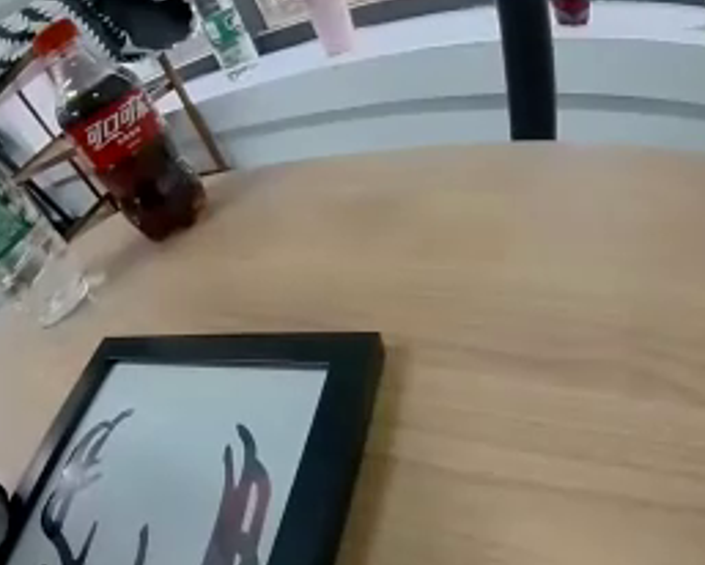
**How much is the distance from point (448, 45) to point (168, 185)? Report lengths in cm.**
Straight line: 61.7cm.

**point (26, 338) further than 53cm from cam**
No.

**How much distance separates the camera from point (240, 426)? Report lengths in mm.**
Somewhere near 136mm.

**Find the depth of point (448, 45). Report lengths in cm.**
Approximately 69.8cm.

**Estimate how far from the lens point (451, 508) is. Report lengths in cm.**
I'd estimate 10.8cm.

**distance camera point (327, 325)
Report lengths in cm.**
Close to 17.7cm.

